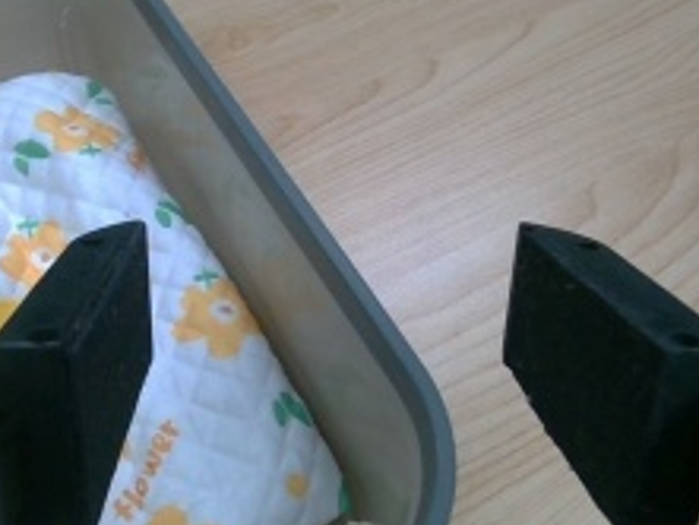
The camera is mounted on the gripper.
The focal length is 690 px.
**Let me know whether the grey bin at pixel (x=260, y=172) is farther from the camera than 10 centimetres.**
Yes.

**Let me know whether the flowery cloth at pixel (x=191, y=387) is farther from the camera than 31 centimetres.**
No.

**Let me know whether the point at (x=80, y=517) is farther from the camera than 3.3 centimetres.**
Yes.

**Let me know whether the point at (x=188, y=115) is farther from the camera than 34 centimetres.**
No.

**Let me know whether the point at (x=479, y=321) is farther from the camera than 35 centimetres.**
No.

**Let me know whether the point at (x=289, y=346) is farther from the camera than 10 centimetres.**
Yes.

